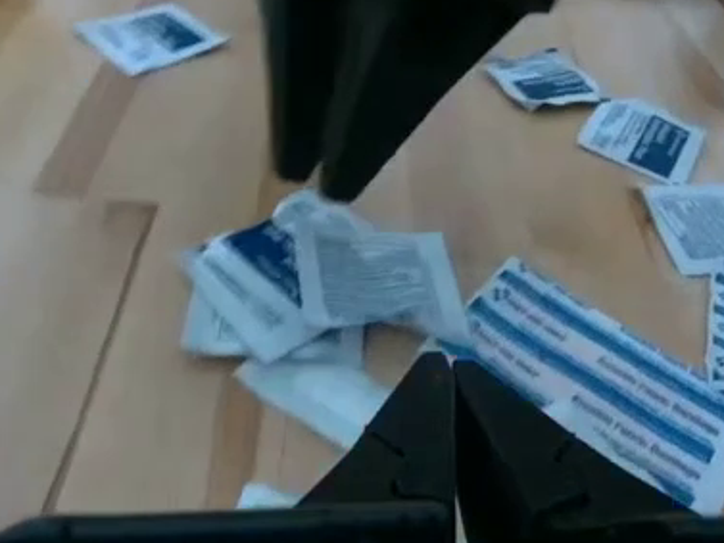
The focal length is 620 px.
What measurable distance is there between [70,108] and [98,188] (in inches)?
2.05

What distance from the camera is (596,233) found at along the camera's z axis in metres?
0.23

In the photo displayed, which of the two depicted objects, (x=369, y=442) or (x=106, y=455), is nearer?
(x=369, y=442)

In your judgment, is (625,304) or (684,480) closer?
(684,480)

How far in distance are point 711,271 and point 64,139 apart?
24.2 cm

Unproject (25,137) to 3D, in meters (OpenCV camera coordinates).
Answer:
(-0.123, -0.049, 0.235)

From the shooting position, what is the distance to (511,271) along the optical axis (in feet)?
0.68

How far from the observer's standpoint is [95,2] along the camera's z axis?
1.021ft

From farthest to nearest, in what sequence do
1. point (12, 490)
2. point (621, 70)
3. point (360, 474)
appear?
1. point (621, 70)
2. point (12, 490)
3. point (360, 474)

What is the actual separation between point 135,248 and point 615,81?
0.803ft

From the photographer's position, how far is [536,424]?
0.08 meters

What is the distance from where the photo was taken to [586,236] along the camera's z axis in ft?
0.74

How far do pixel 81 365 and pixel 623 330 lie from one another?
16.1 centimetres

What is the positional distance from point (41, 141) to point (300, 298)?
12.2 cm

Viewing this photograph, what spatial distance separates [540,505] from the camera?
59 mm

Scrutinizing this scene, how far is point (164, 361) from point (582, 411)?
11.7cm

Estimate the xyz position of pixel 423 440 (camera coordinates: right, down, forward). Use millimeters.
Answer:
(7, 20, 73)

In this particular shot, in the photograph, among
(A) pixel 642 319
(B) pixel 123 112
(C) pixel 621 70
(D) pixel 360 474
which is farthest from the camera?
(C) pixel 621 70

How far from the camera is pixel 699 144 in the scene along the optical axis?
0.901 feet

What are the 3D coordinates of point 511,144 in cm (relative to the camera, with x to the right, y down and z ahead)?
(6.4, -5.4, 26.1)

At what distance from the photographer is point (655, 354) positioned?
18.9 cm

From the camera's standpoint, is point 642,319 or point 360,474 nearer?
point 360,474

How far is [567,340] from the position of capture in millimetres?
190
